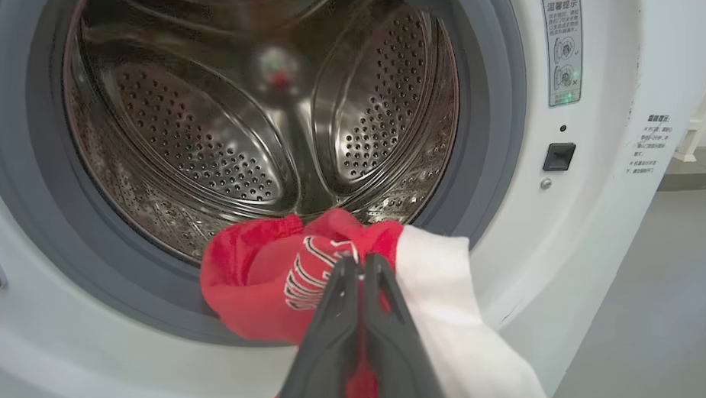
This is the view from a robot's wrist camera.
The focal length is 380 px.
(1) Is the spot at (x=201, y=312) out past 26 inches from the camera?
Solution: Nope
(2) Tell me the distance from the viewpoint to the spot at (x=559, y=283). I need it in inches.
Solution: Approx. 12.7 inches
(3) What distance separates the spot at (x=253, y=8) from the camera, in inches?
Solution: Approx. 19.3 inches
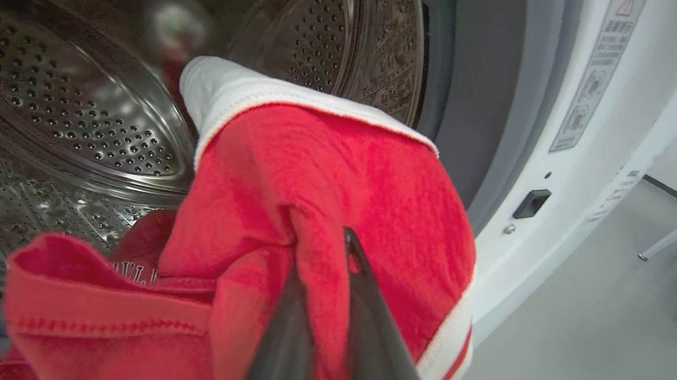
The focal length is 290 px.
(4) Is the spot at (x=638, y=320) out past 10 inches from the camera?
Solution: Yep
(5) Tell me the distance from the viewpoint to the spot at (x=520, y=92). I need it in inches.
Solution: Approx. 4.5 inches
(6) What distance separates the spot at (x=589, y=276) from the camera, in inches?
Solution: Approx. 34.8 inches
